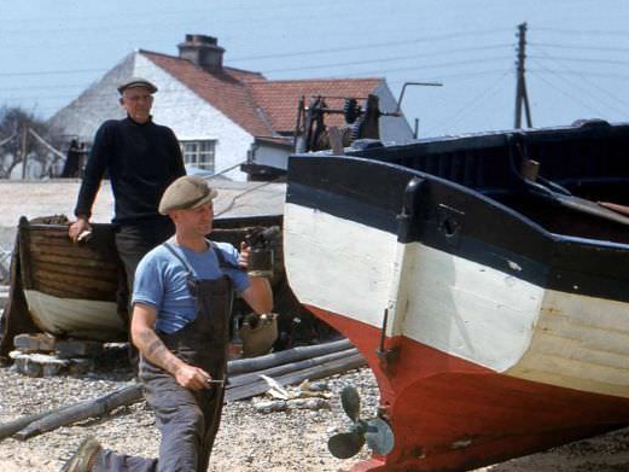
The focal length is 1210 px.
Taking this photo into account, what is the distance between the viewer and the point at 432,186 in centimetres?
475

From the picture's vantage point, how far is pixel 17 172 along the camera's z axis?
51.5 metres

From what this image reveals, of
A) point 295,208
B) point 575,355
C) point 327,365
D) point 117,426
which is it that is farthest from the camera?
point 327,365

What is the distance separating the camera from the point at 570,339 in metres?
4.46

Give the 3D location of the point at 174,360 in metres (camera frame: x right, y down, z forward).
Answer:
(-0.57, 0.51, 4.97)

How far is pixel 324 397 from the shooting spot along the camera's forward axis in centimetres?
737

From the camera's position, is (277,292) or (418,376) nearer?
(418,376)

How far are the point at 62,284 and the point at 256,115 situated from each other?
108 feet

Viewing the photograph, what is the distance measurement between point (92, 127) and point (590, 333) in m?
41.3

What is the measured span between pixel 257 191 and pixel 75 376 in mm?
7243

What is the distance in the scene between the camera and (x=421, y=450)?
5.07 m

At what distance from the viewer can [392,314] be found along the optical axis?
193 inches

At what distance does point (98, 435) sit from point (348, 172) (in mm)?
2352

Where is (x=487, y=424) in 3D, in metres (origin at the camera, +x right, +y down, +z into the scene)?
(0.73, 0.79, 5.11)

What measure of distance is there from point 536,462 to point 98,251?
366cm

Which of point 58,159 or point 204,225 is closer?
point 204,225

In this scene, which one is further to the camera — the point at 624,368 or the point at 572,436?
the point at 572,436

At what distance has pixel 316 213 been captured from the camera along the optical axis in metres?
5.31

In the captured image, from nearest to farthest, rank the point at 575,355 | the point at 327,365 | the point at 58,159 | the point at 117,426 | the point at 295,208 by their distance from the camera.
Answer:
the point at 575,355
the point at 295,208
the point at 117,426
the point at 327,365
the point at 58,159

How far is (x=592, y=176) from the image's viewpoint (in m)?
7.38

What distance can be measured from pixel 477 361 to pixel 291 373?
11.0ft

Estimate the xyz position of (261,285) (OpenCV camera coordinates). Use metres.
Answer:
(-0.24, 0.22, 5.39)

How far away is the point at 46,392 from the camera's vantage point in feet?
25.5
